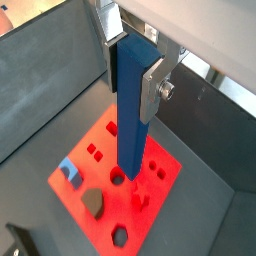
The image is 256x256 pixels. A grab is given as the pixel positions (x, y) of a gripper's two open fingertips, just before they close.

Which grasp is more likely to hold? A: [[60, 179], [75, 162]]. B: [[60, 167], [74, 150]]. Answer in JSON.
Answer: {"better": "A", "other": "slips"}

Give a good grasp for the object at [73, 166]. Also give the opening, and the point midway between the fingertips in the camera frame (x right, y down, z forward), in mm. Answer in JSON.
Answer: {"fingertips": [[66, 183], [79, 166]], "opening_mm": 40, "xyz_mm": [-117, 78, 350]}

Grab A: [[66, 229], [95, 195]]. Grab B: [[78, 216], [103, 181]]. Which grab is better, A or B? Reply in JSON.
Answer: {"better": "B", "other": "finger_hits_object"}

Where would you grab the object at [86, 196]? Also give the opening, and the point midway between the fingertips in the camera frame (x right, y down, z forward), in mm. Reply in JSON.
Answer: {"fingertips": [[82, 215], [107, 192]], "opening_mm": 61, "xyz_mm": [-63, 119, 325]}

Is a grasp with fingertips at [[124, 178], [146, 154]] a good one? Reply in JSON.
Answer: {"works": false, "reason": "misses"}

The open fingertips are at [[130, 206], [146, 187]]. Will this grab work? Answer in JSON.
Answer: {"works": true}

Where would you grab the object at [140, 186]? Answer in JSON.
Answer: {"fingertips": [[128, 189], [151, 206]]}

